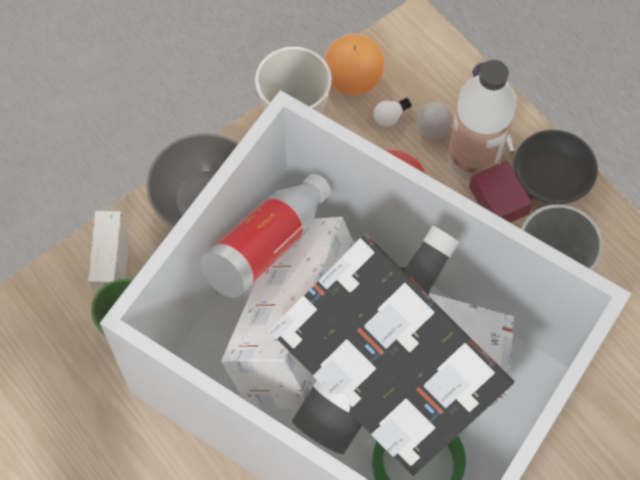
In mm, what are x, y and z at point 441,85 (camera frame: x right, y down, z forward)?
(147, -187, 1573)

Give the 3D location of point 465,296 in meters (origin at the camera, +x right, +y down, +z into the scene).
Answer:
(0.160, 0.062, 1.433)

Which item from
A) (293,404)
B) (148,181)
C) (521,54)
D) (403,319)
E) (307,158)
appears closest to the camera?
(403,319)

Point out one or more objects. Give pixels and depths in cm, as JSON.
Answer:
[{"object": "bottle", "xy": [263, 236], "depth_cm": 129.2}, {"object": "bulb", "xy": [390, 111], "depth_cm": 152.5}]

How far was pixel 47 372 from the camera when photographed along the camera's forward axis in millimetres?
1425

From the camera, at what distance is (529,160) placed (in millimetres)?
1524

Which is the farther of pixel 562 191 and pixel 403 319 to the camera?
pixel 562 191

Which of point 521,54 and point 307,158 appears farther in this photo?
point 521,54

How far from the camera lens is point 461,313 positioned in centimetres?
131.9

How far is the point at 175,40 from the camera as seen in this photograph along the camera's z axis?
2.344 m

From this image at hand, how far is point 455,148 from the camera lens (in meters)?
1.483

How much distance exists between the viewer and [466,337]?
46.83 inches

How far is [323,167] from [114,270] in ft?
0.820

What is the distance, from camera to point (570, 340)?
136.4 centimetres

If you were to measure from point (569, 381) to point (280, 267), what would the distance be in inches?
12.66

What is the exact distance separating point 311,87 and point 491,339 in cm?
39.7

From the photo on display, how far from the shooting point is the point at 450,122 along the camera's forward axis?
151.6 cm

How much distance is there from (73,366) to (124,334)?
241 mm
